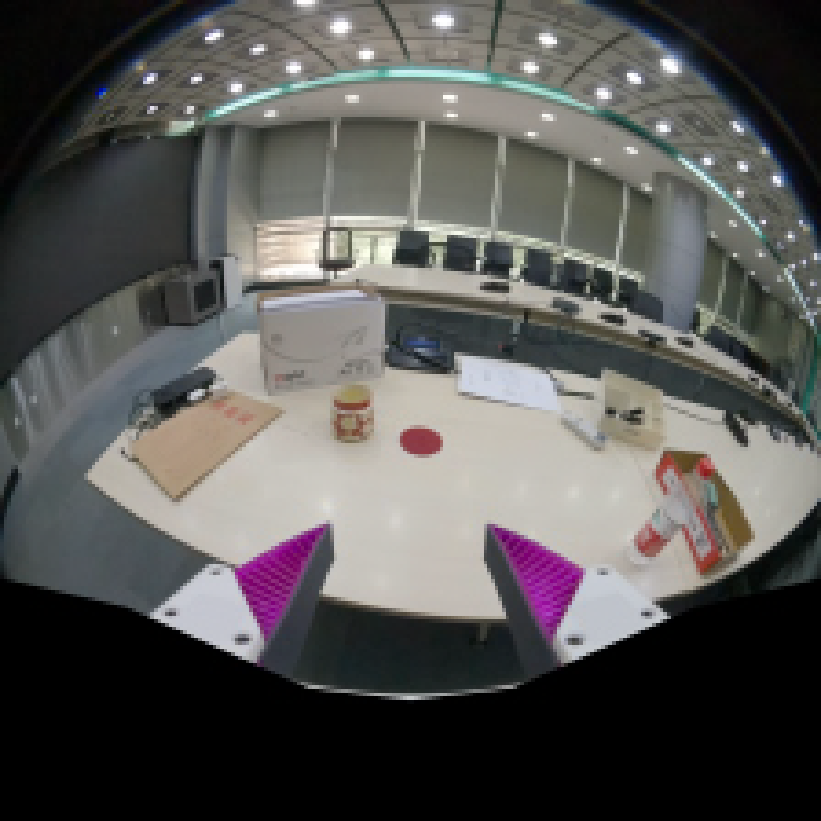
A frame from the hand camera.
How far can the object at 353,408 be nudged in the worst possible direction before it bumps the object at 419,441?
6.1 centimetres
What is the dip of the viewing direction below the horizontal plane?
34°
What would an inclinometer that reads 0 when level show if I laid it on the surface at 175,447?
3°
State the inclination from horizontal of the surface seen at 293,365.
89°
